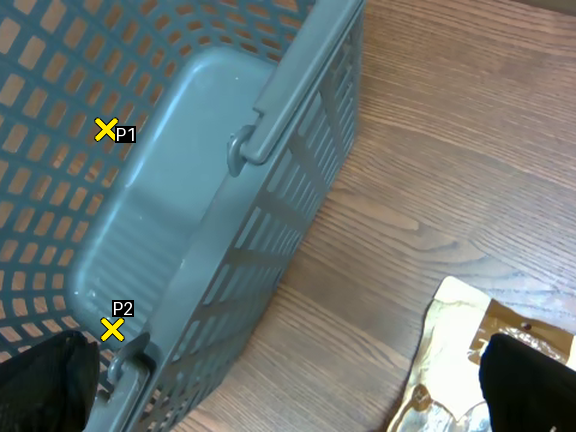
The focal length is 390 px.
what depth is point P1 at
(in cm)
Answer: 40.7 cm
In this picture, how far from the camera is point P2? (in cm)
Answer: 44.4 cm
